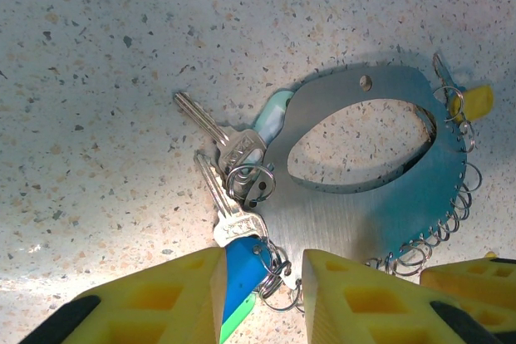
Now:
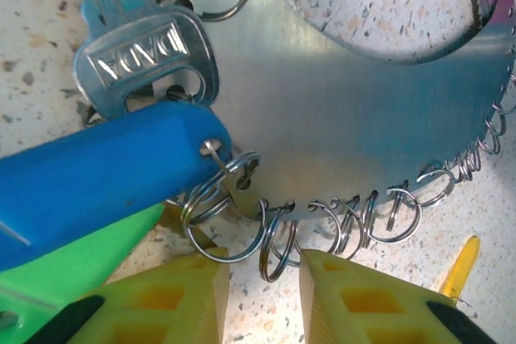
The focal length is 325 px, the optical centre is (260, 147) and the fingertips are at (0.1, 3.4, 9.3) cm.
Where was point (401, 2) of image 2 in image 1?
[366, 144]
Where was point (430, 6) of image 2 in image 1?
[387, 134]
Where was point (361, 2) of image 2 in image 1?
[340, 157]
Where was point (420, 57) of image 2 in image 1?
[389, 163]
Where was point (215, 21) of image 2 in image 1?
[263, 200]
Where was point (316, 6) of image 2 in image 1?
[315, 173]
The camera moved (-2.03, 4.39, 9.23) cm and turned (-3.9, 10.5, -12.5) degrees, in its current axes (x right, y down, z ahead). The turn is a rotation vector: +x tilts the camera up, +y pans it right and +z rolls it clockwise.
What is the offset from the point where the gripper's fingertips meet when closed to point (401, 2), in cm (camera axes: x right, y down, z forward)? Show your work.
Same point in image 1: (366, 144)
Lens distortion: small
With the camera's turn undone = (366, 144) rotated by (3.9, -10.5, 12.5) degrees = (304, 138)
Shift in y = 138 − 2 = 136 px
Pixels from centre = 138 − 147 = -9 px
Depth = (focal length × move down − pixels from centre × move ahead) / shift = (325 × 4.39 − (-9) × 9.23) / 136 = (1426.75 − (-83.07)) / 136 = 1509.82 / 136 = 11.1 cm
Right of the camera = (x − centre x) × depth / focal length = (401 − 260) × 11.1 / 325 = 4.8 cm
Down from the camera = (y − centre y) × depth / focal length = (2 − 147) × 11.1 / 325 = -5.0 cm
Offset = (right, down, depth) − fingertips = (4.8, -5.0, 11.1) − (0.1, 3.4, 9.3) = (4.7, -8.4, 1.8) cm
Would closing now pinch that exact spot? no
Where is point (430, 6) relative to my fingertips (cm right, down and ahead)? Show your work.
Same point in image 1: (387, 134)
Lens distortion: small
With the camera's turn undone = (387, 134) rotated by (3.9, -10.5, 12.5) degrees = (325, 133)
Shift in y = 133 − 6 = 127 px
Pixels from centre = 133 − 147 = -14 px
Depth = (focal length × move down − pixels from centre × move ahead) / shift = (325 × 4.39 − (-14) × 9.23) / 127 = (1426.75 − (-129.22)) / 127 = 1555.97 / 127 = 12.3 cm
Right of the camera ≈ 6.6 cm
Down from the camera ≈ -5.4 cm
Offset = (right, down, depth) − fingertips = (6.6, -5.4, 12.3) − (0.1, 3.4, 9.3) = (6.5, -8.8, 3.0) cm
Would closing now pinch that exact spot? no
